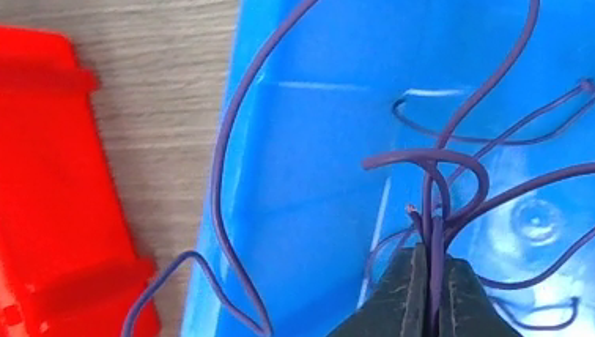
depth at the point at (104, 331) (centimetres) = 29.7
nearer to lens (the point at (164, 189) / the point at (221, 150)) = point at (221, 150)
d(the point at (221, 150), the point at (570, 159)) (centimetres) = 13.6
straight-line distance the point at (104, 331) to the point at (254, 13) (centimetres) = 17.4
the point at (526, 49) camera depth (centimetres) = 24.7
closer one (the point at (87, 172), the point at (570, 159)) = point at (570, 159)
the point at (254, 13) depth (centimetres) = 17.4
